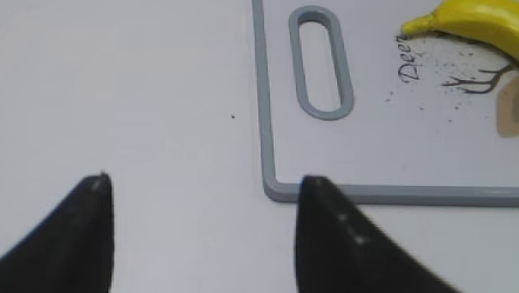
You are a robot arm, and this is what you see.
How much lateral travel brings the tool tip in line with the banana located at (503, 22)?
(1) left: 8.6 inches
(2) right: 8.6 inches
(2)
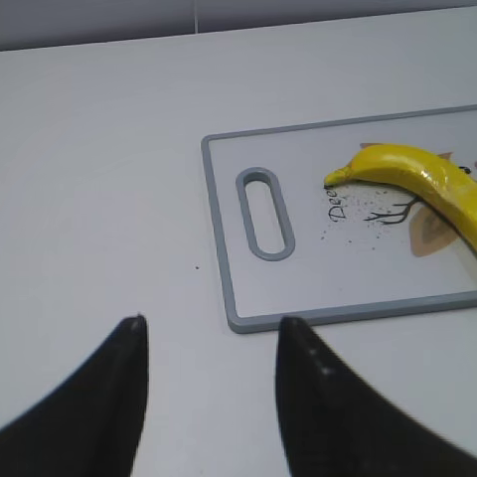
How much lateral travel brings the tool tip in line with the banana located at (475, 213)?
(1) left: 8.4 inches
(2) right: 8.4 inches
(2)
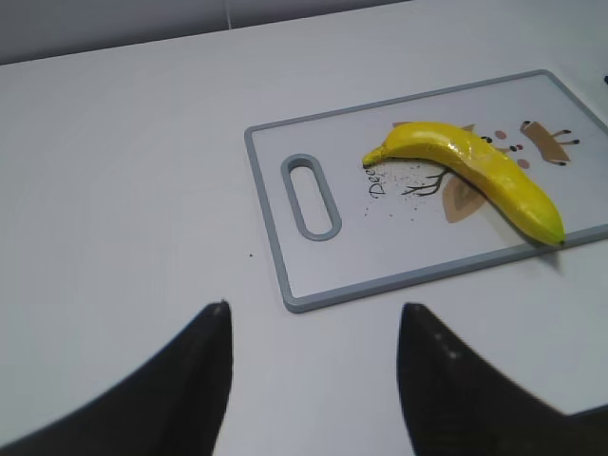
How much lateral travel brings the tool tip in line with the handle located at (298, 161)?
left: 0.5 inches
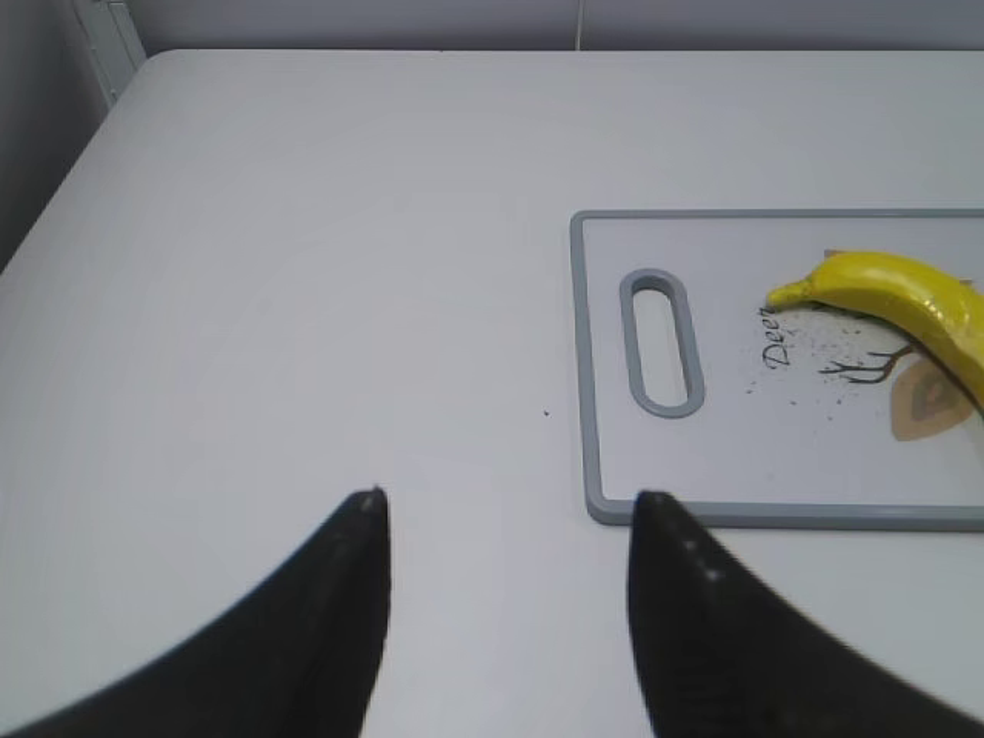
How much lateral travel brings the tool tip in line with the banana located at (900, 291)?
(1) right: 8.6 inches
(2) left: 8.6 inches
(1)
